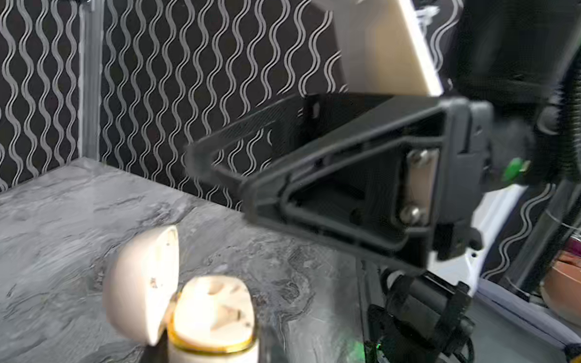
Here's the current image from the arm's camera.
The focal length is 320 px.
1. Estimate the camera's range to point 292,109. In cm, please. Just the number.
19.3
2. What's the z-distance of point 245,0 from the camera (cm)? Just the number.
64.6
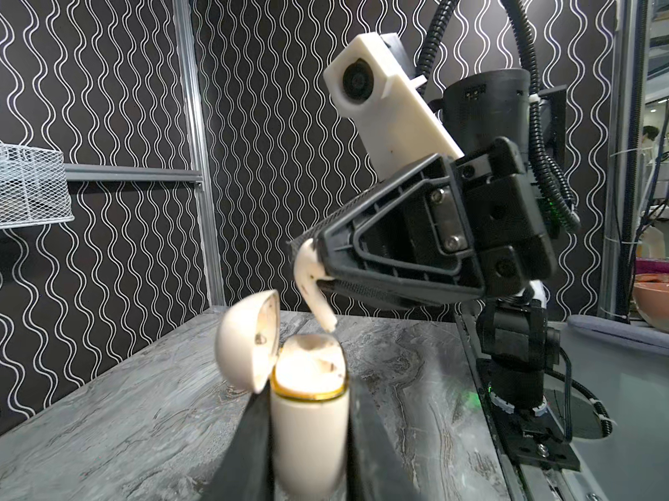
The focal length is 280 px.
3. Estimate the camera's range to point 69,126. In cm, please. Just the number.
53.3
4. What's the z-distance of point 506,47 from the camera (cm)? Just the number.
59.1
